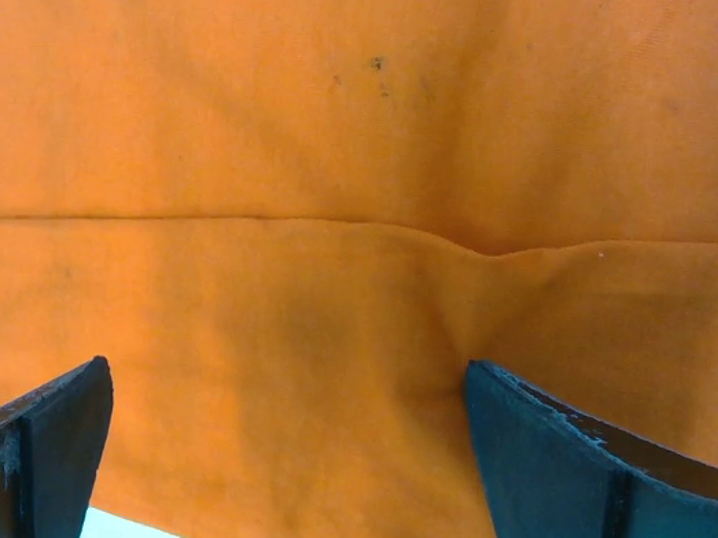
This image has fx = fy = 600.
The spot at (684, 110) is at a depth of 135 mm.
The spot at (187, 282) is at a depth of 186 mm.
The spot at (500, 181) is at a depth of 150 mm.
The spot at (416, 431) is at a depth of 158 mm.
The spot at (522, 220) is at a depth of 148 mm.
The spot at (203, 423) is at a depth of 187 mm.
